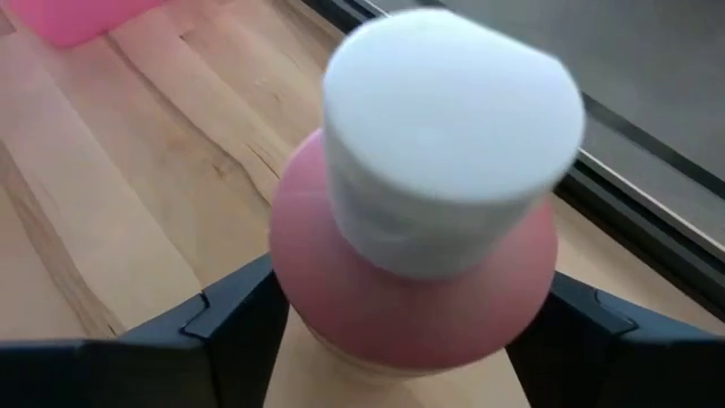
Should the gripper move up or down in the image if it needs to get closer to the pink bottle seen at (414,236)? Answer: up
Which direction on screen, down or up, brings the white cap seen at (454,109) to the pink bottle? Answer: down
